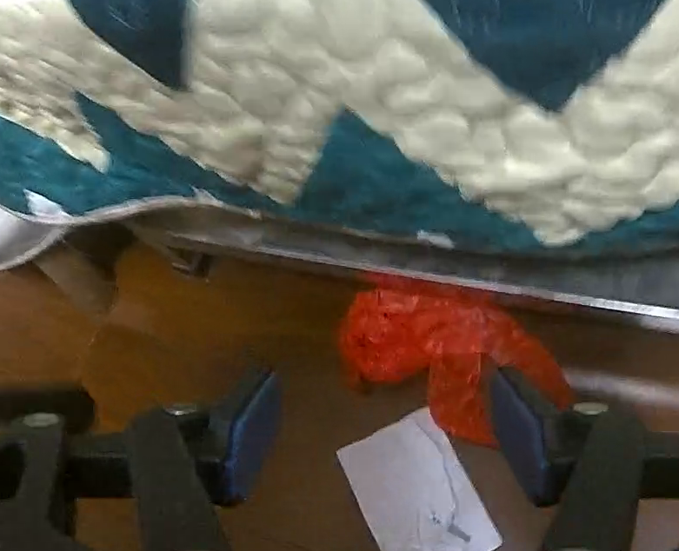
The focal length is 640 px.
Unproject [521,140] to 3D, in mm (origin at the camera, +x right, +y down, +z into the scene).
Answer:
(62, -46, 214)

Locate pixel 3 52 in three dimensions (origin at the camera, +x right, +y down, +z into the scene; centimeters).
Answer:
(-16.9, -10.7, 27.9)

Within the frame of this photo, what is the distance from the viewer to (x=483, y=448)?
1.606 ft

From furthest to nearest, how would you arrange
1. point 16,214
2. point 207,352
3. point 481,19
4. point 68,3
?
point 207,352 → point 16,214 → point 68,3 → point 481,19

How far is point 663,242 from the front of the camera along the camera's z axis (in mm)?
261

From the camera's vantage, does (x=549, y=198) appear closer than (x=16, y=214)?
Yes

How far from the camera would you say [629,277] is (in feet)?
1.240

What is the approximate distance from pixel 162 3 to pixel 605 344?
42.0 cm

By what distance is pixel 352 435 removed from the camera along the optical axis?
20.90 inches

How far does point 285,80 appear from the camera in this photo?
0.750 feet

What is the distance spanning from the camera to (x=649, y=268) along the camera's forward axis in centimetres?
37.2

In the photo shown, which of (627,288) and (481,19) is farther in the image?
(627,288)

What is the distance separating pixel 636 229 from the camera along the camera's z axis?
25.2cm

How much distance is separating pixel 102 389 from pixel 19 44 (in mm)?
437

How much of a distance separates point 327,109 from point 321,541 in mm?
387

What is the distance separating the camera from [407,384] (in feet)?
1.744

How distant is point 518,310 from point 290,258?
0.627 ft

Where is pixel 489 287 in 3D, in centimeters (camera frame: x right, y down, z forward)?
(9.8, 0.8, 41.7)

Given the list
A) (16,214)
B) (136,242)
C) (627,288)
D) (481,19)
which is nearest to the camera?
(481,19)

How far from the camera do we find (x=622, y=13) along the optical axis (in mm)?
152

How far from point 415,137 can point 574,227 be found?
8.5 centimetres

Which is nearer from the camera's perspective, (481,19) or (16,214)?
(481,19)

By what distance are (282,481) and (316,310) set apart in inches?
6.13
